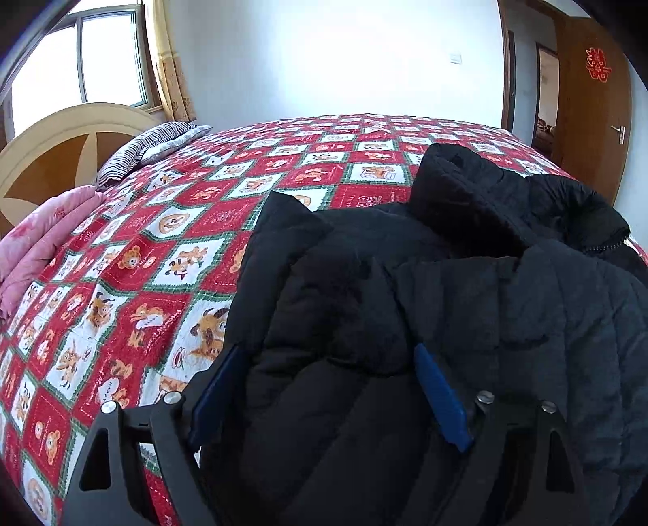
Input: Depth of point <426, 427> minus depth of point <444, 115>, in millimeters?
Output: -1361 mm.
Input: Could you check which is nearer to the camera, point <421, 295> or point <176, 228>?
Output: Point <421, 295>.
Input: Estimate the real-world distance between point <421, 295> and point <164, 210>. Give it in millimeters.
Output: 402 mm.
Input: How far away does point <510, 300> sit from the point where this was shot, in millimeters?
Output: 101 mm.
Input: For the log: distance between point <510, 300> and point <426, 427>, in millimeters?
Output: 74 mm.
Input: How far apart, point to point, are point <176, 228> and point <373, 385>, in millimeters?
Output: 317 mm.
